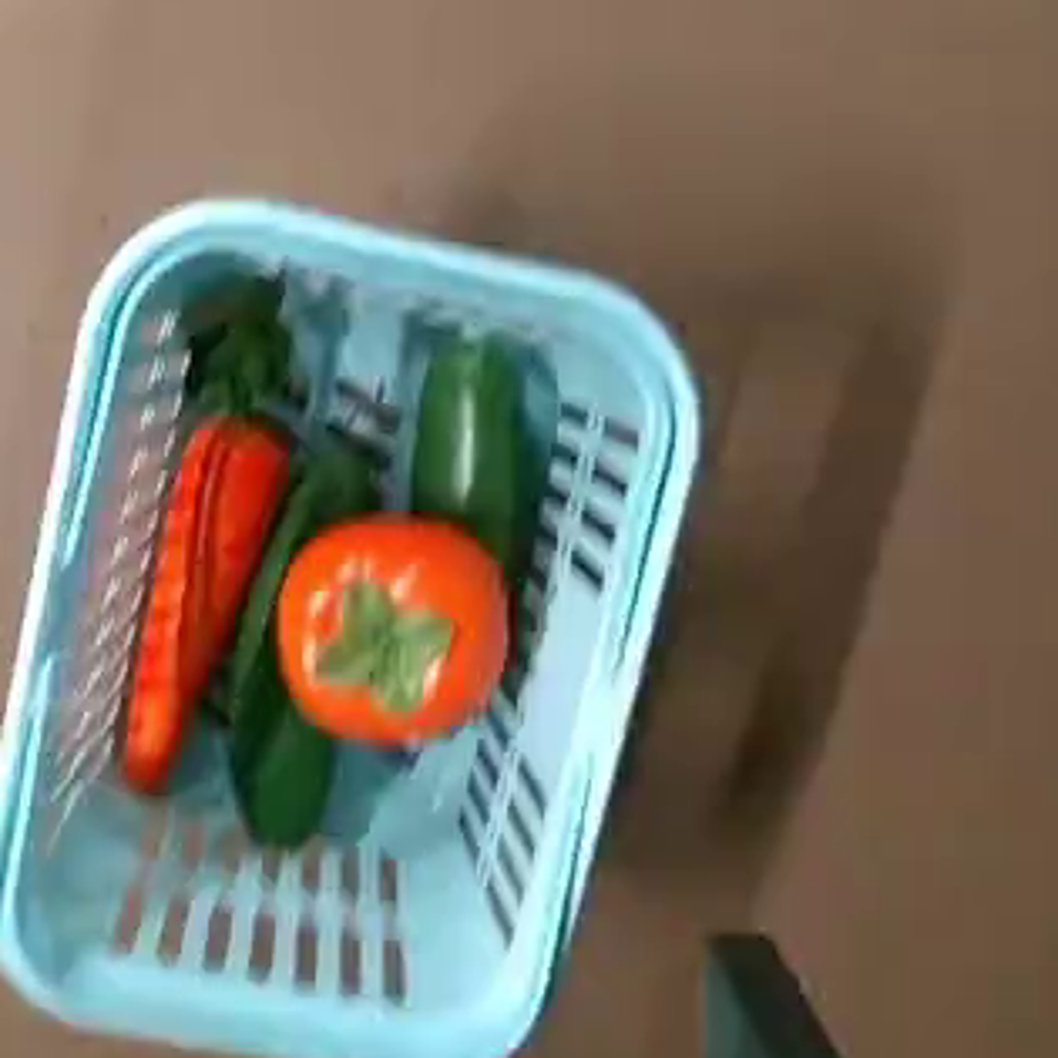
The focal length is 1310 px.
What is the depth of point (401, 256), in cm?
40.4
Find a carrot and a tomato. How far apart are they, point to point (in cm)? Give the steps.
Carrot: at (199, 555), depth ~ 52.7 cm
Tomato: at (394, 626), depth ~ 48.5 cm
Difference across the image ~ 8.3 cm
Depth difference = 52.7 - 48.5 = 4.2 cm
Distance = sqrt(difference across the image**2 + depth difference**2) = sqrt(8.3**2 + 4.2**2) = 9.3 cm
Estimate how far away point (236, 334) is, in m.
0.526
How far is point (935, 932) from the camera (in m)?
0.616
